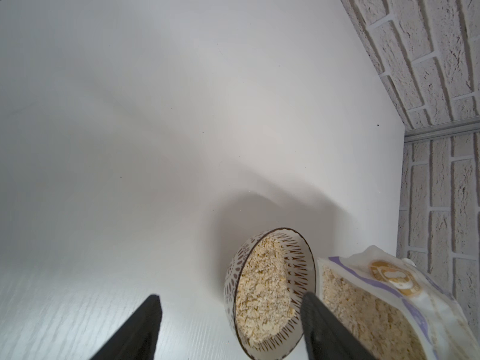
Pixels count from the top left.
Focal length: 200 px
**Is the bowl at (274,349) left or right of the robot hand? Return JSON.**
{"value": "right"}

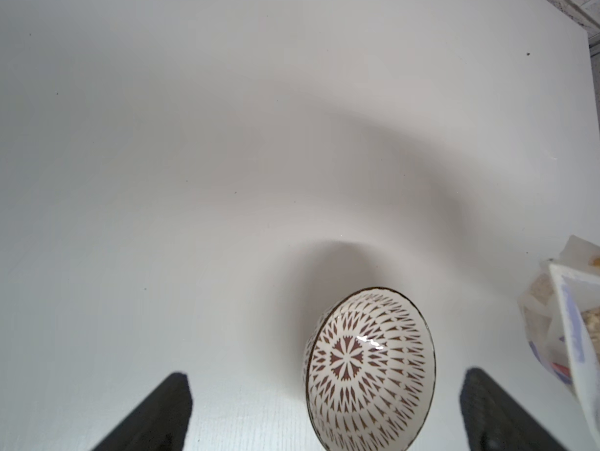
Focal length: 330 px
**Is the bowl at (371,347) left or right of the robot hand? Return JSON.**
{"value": "right"}

